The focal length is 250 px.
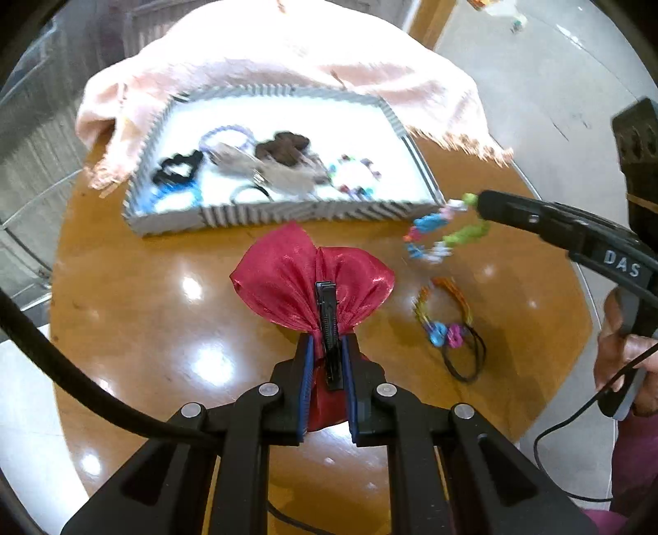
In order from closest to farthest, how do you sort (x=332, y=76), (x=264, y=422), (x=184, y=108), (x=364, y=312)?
(x=264, y=422), (x=364, y=312), (x=184, y=108), (x=332, y=76)

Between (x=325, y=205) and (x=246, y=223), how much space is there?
7.6 centimetres

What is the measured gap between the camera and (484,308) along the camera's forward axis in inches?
9.88

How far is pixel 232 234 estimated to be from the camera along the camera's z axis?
0.733 feet

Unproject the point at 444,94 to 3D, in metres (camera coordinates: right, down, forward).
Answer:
(0.201, -0.318, 0.323)

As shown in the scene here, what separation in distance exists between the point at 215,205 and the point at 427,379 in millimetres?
239

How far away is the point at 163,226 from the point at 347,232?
180mm

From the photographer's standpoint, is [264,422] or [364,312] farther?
[364,312]

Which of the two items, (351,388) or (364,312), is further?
(364,312)

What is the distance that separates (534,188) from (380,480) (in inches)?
25.08

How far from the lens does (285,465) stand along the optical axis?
15.4 cm

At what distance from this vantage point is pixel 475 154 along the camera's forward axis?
40.3 cm

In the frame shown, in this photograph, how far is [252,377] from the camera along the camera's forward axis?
17.8 cm

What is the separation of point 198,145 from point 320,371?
11.67 inches

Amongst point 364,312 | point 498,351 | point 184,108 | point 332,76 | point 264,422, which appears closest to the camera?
point 264,422

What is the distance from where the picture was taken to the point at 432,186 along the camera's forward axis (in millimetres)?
267

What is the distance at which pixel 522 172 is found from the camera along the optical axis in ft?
1.452

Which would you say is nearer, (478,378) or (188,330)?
(188,330)

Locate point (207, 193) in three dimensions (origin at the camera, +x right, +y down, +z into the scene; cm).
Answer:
(-12.7, -8.7, 23.1)

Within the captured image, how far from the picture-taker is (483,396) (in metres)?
0.207

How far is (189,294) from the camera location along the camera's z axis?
0.192 metres

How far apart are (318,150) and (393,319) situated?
0.720 ft

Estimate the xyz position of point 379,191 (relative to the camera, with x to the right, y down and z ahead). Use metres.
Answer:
(0.058, -0.100, 0.282)
